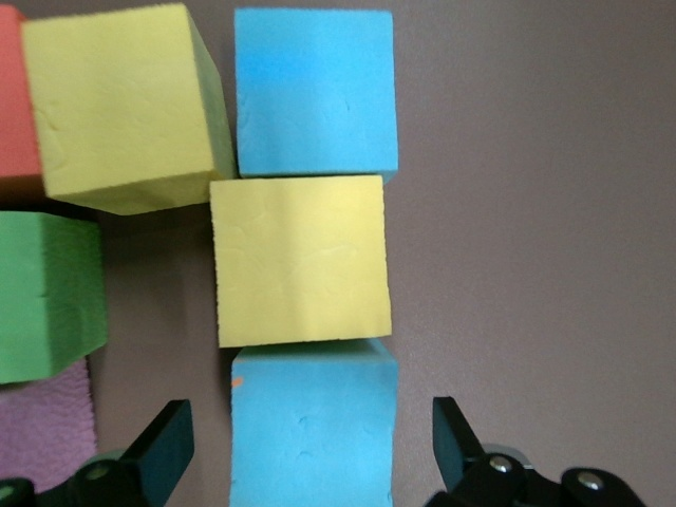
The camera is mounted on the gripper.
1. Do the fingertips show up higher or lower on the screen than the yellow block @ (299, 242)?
Lower.
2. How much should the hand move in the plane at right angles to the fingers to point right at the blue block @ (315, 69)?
Right 2 millimetres, up 129 millimetres.
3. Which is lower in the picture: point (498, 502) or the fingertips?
Point (498, 502).
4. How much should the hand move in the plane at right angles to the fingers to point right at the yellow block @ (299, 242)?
Left 4 millimetres, up 66 millimetres.
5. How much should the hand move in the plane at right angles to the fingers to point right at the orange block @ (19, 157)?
Left 101 millimetres, up 96 millimetres.
